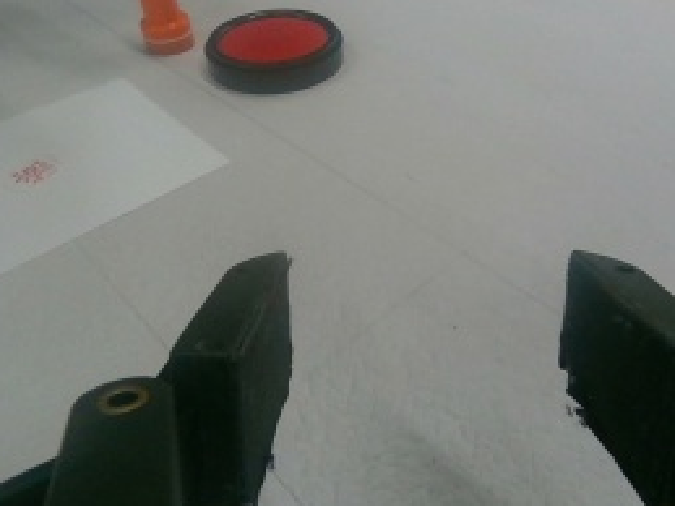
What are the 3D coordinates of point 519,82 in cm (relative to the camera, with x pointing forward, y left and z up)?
(26.8, -8.8, 8.2)

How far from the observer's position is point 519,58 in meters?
0.285

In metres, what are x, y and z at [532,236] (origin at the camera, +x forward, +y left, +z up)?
(0.192, -0.068, 0.006)

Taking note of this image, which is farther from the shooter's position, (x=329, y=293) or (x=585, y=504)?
(x=329, y=293)

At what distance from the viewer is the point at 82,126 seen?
0.866 ft

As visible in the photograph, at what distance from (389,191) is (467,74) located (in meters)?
0.100

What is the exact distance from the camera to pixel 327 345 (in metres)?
0.166

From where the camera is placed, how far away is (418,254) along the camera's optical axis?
190 millimetres

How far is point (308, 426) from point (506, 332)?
6.3 cm

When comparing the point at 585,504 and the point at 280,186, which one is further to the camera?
the point at 280,186

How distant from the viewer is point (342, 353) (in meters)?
0.164

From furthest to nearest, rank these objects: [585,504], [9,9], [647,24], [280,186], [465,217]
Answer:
[9,9], [647,24], [280,186], [465,217], [585,504]

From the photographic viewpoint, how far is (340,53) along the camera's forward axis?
0.284 metres

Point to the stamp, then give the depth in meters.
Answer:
(162, 9), 0.300 meters

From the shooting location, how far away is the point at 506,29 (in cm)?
31.1

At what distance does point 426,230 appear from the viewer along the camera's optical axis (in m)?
0.198

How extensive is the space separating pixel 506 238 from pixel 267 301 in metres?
0.125

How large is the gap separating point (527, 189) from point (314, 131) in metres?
0.095
